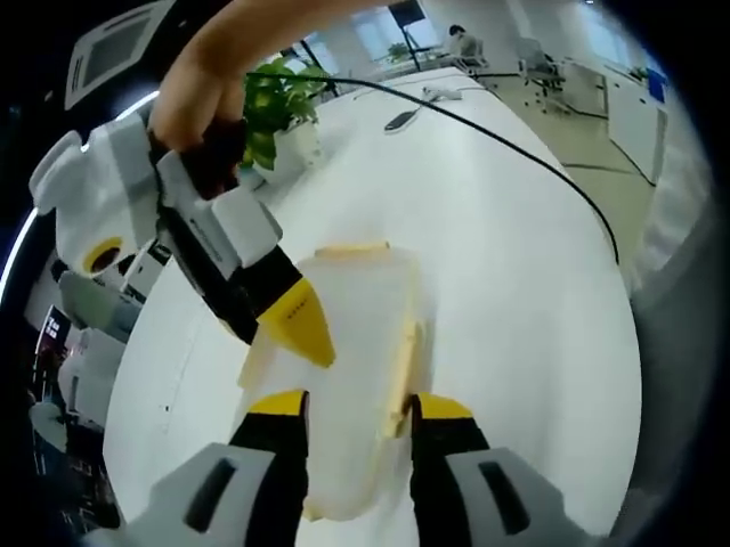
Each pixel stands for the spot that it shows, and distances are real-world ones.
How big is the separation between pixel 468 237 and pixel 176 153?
9.73 inches

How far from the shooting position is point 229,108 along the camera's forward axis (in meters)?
0.087

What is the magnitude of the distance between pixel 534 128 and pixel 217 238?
2.592 meters

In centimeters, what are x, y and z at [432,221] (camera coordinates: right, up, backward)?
(8.2, 6.9, -26.1)

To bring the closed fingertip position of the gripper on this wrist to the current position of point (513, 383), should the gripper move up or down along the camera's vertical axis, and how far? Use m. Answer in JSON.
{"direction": "down", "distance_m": 0.023}

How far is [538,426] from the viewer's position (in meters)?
0.110

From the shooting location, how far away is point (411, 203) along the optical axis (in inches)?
11.59

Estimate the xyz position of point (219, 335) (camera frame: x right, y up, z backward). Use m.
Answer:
(-0.209, -0.079, -0.305)

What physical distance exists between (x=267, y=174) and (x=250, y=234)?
557 mm

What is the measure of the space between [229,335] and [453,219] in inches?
12.75

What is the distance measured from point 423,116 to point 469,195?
14.63 inches

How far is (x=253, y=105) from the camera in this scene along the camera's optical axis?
1.129ft

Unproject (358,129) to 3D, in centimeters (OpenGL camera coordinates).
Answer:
(-0.7, 43.4, -58.3)

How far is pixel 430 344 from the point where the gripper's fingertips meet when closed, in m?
0.084

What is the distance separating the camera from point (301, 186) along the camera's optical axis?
0.477m

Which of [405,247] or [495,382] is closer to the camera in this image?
[495,382]

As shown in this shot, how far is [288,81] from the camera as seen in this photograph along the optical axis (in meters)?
0.347

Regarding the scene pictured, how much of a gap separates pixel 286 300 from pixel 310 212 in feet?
1.034

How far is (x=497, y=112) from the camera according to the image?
0.376 meters

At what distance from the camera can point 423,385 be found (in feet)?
0.549

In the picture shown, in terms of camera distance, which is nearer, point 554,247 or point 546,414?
point 546,414

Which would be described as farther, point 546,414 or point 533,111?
point 533,111

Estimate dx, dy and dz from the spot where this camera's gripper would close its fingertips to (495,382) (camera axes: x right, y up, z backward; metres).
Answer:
(0.100, -0.023, -0.020)

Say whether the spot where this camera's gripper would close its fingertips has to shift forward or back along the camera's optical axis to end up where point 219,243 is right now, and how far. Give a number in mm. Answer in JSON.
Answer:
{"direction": "back", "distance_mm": 40}

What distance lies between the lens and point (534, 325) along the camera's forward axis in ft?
0.501

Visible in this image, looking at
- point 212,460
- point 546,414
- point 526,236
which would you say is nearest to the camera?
point 212,460

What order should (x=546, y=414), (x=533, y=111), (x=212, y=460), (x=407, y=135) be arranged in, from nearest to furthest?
(x=212, y=460) < (x=546, y=414) < (x=407, y=135) < (x=533, y=111)
